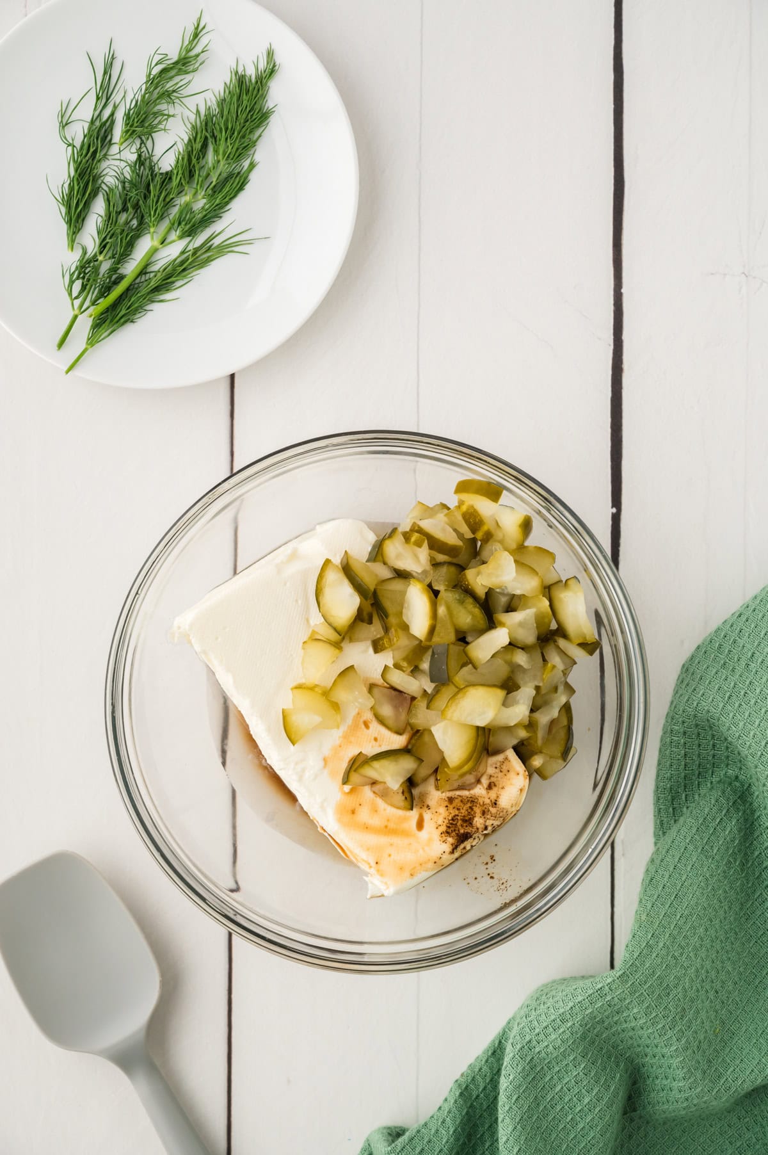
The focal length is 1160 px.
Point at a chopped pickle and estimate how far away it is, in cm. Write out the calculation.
Position in the image: (336, 597)
Edges: (326, 558), (344, 633)
Size in the image = √((344 − 326)² + (633 − 558)²) = 77 px
Actual size ≈ 2.6 cm
Depth = focal length × actual size ÷ size in the image = 1160 × 2.6 ÷ 77 = 39.2 cm
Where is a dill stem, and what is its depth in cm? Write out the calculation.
Position in the image: (132, 273)
Edges: (95, 315), (171, 222)
Size in the image = √((171 − 95)² + (315 − 222)²) = 120 px
Actual size ≈ 4.5 cm
Depth = focal length × actual size ÷ size in the image = 1160 × 4.5 ÷ 120 = 43.5 cm
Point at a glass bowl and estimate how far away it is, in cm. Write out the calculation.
Position in the image: (264, 820)
Edges: (162, 543), (545, 913)
Size in the image = √((545 − 162)² + (913 − 543)²) = 533 px
Actual size ≈ 19.7 cm
Depth = focal length × actual size ÷ size in the image = 1160 × 19.7 ÷ 533 = 42.9 cm
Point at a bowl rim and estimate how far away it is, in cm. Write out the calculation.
Position in the image: (432, 942)
Edges: (340, 435), (418, 970)
Size in the image = √((418 − 340)² + (970 − 435)²) = 541 px
Actual size ≈ 19.5 cm
Depth = focal length × actual size ÷ size in the image = 1160 × 19.5 ÷ 541 = 41.8 cm
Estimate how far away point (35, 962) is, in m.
0.446
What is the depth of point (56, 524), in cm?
45.3
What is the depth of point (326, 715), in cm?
39.2
